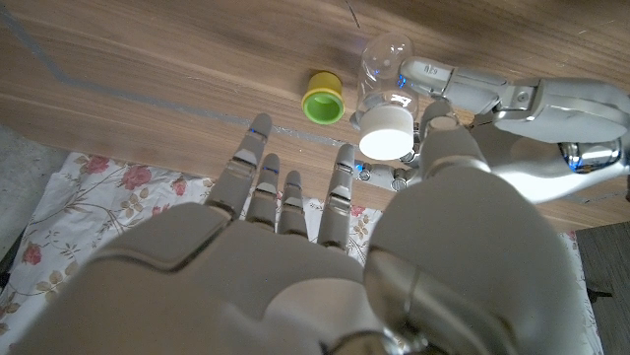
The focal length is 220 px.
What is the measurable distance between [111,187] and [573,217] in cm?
119.9

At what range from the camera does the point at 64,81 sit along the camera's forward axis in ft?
1.046

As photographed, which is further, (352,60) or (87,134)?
(87,134)

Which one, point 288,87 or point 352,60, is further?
point 288,87

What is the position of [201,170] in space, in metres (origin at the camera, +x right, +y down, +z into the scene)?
(-0.287, -0.034, 0.534)

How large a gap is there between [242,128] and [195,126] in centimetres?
8.7

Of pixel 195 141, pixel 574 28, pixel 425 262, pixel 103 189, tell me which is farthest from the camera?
pixel 103 189

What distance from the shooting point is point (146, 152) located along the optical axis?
0.479 m

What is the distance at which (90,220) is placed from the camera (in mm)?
480

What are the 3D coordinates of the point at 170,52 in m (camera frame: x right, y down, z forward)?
(-0.179, -0.148, 0.264)

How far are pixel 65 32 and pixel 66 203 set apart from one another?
398 millimetres

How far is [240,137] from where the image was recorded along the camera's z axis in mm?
401

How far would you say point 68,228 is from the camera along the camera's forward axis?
1.525 ft

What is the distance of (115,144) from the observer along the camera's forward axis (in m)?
0.460

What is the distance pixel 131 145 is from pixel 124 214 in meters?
0.156

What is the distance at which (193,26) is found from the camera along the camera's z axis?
9.24 inches

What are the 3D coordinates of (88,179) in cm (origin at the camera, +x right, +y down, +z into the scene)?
(-53.2, -1.1, 50.4)

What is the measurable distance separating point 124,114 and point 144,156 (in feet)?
0.483

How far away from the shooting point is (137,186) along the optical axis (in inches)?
20.82

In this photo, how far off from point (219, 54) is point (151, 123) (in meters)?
0.225

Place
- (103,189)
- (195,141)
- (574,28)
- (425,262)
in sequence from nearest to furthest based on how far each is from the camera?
(425,262) < (574,28) < (195,141) < (103,189)

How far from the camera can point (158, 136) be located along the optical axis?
0.420 meters

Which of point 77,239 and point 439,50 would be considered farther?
point 77,239
